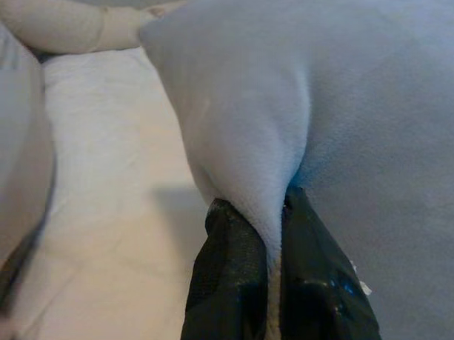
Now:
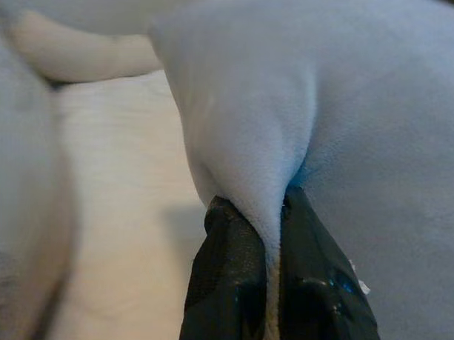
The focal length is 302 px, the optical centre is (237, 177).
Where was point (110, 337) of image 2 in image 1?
[78, 277]
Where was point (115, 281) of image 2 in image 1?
[87, 231]
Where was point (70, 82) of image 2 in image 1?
[57, 54]
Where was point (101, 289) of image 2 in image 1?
[72, 238]
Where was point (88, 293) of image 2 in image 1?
[60, 241]
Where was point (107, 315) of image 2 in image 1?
[76, 259]
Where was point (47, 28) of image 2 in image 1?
out of view
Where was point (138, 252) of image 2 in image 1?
[110, 208]
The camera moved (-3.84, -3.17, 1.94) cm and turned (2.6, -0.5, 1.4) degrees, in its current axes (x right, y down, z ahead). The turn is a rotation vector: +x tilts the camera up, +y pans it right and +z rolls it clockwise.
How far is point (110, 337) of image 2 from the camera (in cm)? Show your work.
In image 1: (78, 277)
Lens distortion: small
Without the rotation = (78, 277) rotated by (-2.6, 0.5, -1.4) degrees = (81, 296)
Disparity in y = 296 - 337 = -41 px
Pixels from centre = 296 - 177 = 119 px
Depth = (focal length × move down - pixels from centre × move ahead) / disparity = (302 × (-3.17) - 119 × 1.94) / (-41) = (-957.34 - 230.86) / (-41) = -1188.2 / (-41) = 29.0 cm
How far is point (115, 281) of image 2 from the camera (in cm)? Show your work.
In image 1: (87, 231)
Lens distortion: small
Without the rotation = (87, 231) rotated by (-2.6, 0.5, -1.4) degrees = (90, 249)
Disparity in y = 249 - 281 = -32 px
Pixels from centre = 249 - 177 = 72 px
Depth = (focal length × move down - pixels from centre × move ahead) / disparity = (302 × (-3.17) - 72 × 1.94) / (-32) = (-957.34 - 139.68) / (-32) = -1097.02 / (-32) = 34.3 cm
